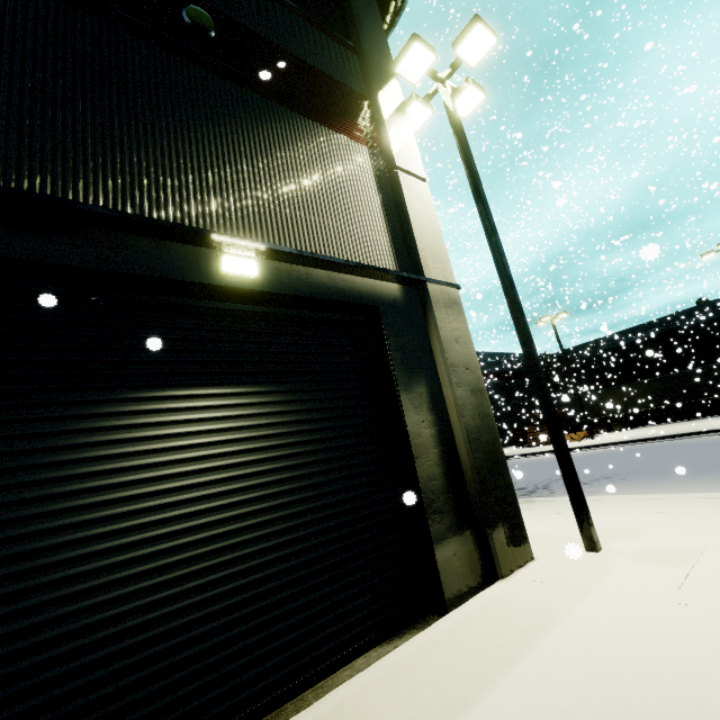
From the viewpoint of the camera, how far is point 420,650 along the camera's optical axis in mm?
3855

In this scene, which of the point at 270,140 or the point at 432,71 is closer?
the point at 270,140

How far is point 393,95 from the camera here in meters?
7.98

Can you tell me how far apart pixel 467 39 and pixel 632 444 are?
22307 mm

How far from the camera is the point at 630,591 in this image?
4.23 metres

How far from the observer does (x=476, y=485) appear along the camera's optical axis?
5.60 m

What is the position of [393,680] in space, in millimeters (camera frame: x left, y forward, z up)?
(-320, 3473, -3087)

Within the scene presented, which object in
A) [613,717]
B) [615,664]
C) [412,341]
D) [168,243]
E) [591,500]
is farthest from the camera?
[591,500]

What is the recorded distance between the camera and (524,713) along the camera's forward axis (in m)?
2.75

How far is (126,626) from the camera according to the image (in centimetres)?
314

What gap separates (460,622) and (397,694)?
1.36 meters

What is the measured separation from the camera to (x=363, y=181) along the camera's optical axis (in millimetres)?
6676

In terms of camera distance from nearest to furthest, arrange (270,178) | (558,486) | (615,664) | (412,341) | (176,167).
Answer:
1. (615,664)
2. (176,167)
3. (270,178)
4. (412,341)
5. (558,486)

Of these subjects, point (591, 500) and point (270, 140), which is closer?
point (270, 140)

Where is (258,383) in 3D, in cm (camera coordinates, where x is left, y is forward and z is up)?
(129, 456, -29)

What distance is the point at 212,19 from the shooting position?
5.45 metres

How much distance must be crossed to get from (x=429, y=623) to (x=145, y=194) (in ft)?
20.7

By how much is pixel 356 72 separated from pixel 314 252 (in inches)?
205

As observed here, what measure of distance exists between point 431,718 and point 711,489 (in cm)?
988

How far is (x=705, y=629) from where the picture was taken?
330 centimetres

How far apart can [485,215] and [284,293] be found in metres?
4.63

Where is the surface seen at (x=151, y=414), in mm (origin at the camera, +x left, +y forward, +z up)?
(2177, 3756, -569)

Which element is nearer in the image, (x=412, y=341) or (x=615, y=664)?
(x=615, y=664)
